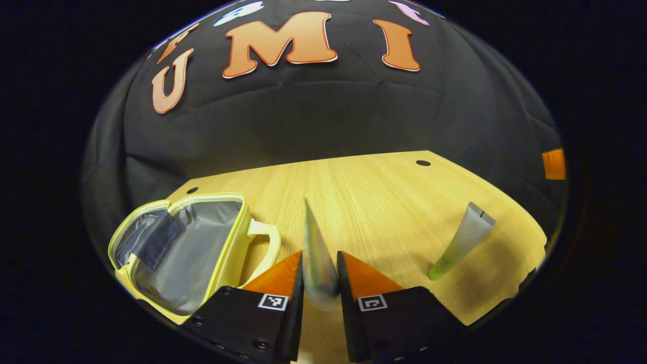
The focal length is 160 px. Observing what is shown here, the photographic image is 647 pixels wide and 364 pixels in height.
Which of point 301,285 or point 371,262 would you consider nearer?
point 301,285

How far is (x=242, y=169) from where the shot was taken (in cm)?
56.8

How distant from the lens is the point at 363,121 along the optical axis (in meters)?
0.508

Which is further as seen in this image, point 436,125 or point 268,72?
point 436,125

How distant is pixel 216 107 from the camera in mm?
404

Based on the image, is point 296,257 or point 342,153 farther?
point 342,153

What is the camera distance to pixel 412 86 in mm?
421

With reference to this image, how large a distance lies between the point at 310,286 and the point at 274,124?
51.9cm

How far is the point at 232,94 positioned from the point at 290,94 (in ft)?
0.652

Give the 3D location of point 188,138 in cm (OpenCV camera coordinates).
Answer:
(-52.5, -20.8, 44.5)

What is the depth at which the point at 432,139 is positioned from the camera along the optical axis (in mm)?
564

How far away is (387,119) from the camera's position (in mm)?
508

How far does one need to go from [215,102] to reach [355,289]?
633 mm

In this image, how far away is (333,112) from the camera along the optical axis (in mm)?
482

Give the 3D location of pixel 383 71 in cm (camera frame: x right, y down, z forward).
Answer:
(20.6, -43.8, 39.0)

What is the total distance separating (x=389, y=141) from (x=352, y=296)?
0.603m

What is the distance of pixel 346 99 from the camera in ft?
1.503
